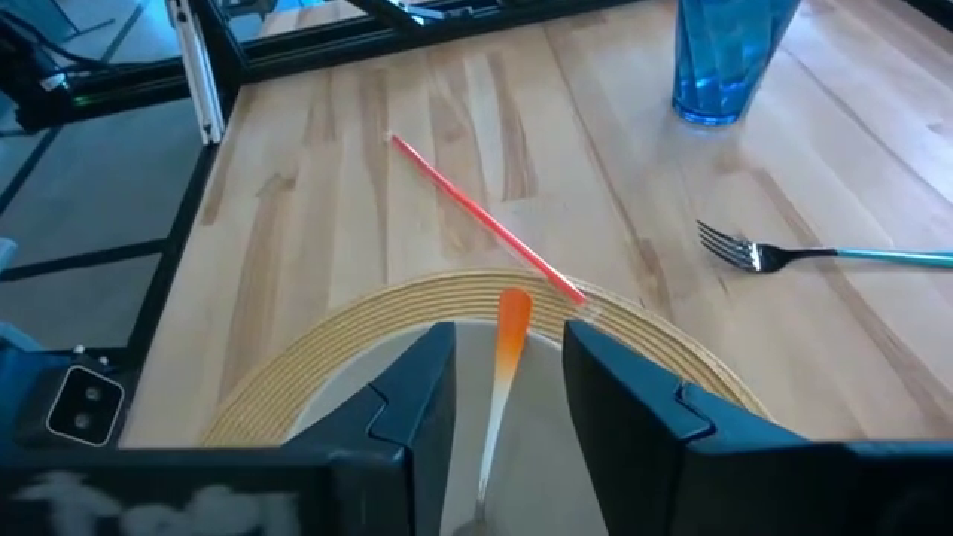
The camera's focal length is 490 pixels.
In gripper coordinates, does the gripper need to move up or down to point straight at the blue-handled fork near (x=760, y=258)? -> You'd move down.
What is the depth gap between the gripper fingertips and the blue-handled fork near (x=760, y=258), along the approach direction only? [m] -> 0.212 metres along the approach axis.
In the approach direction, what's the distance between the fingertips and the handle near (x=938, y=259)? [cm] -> 19.4 centimetres ahead.
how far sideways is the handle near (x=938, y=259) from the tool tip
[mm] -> Best guess: 286 millimetres to the right.
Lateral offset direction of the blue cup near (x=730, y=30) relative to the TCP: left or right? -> Right, as far as I can tell.
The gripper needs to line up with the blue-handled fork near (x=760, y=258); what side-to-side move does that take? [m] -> Approximately 0.183 metres to the right.
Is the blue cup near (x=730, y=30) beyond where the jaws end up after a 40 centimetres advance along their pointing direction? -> No.
